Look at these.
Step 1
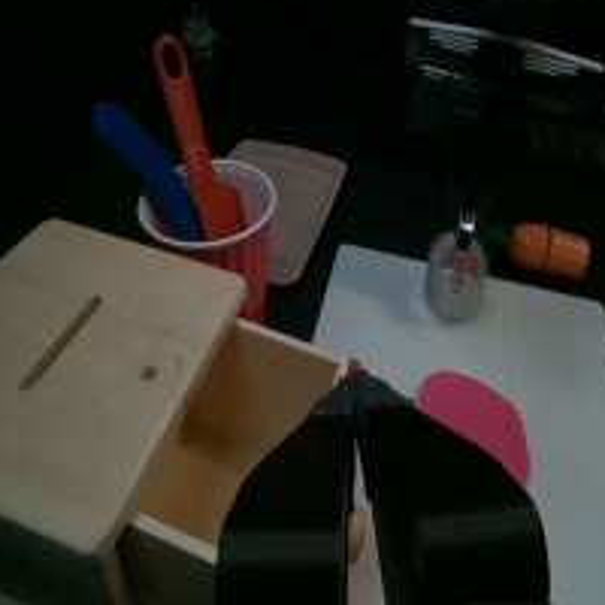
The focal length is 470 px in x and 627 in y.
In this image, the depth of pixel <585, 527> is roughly 12 inches.
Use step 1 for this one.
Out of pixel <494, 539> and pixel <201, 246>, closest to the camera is pixel <494, 539>.
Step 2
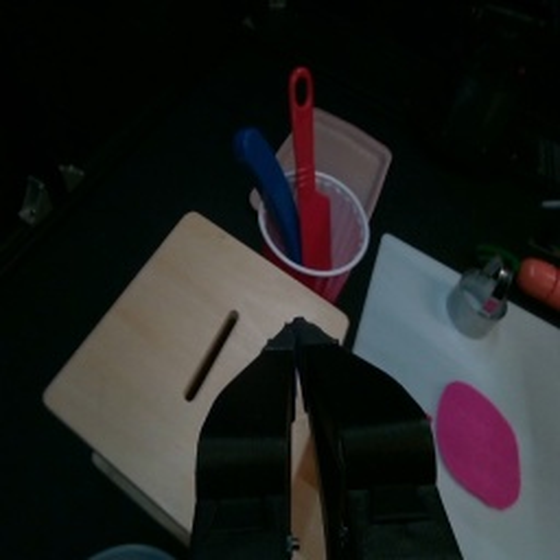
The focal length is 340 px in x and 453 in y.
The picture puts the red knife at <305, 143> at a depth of 12 inches.
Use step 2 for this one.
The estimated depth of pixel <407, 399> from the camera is 3 inches.
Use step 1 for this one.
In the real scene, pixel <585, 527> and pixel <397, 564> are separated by 11 inches, point to point.
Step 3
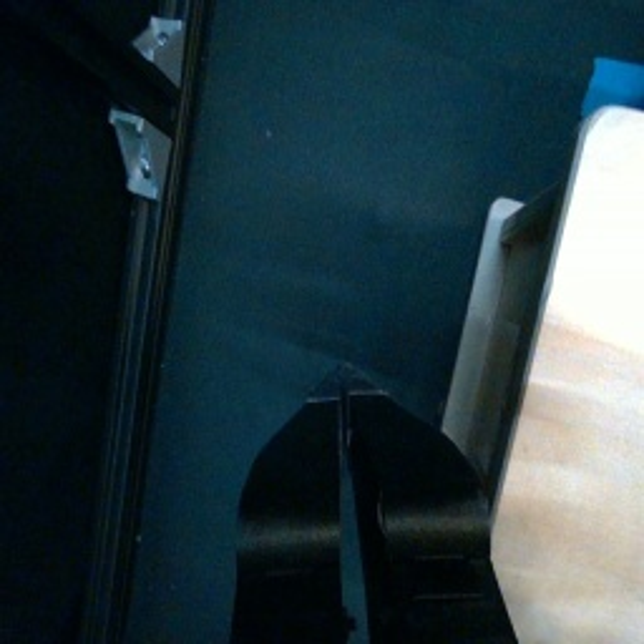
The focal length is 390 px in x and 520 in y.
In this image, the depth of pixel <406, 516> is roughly 3 inches.
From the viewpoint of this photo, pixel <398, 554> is 3 inches away.
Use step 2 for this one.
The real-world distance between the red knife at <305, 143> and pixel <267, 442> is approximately 10 inches.
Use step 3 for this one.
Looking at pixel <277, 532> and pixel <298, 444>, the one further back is pixel <298, 444>.
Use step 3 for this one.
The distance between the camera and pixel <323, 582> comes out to 3 inches.
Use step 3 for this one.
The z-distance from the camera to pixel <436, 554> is 3 inches.
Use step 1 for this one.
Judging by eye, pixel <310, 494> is 3 inches from the camera.
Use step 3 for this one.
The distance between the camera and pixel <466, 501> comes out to 3 inches.
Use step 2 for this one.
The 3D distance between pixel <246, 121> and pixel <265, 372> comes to 18 inches.
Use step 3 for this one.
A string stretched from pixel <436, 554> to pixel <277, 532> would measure 1 inch.
